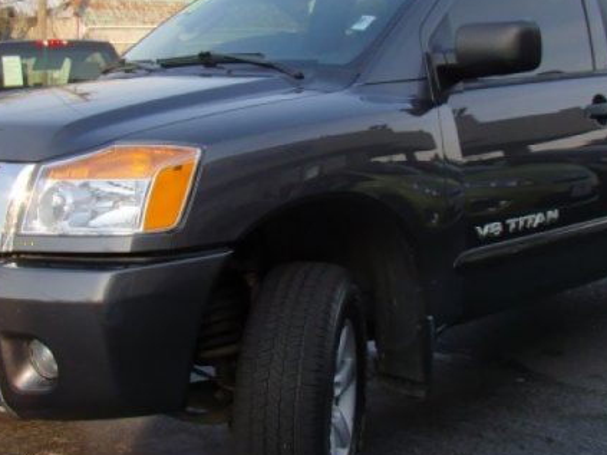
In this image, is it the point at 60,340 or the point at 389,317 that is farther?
the point at 389,317

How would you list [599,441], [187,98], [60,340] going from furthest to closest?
[599,441] → [187,98] → [60,340]

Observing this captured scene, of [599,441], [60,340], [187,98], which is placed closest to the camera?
[60,340]

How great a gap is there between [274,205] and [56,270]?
2.00 ft

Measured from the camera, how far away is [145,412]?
264 centimetres

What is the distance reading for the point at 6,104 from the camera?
10.4 ft

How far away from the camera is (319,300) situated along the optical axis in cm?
280

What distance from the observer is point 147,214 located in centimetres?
252

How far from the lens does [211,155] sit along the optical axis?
2.60 metres

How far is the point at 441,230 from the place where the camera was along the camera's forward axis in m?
3.23

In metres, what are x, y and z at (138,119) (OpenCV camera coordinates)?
(-0.46, -0.30, 2.75)

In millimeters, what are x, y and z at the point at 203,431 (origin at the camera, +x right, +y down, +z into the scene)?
(-394, 798, 3909)

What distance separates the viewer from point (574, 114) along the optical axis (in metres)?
3.83

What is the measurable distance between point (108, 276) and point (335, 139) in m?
0.82

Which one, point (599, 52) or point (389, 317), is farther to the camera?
point (599, 52)

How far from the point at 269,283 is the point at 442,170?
77cm

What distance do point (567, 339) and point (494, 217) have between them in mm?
1824

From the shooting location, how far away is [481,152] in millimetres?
3385

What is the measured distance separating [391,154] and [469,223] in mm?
453

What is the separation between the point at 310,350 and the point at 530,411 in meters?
1.64

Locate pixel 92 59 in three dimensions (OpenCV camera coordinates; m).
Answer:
(-2.22, -1.76, 10.23)

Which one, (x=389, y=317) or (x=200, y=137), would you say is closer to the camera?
(x=200, y=137)

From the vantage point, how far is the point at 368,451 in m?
3.63
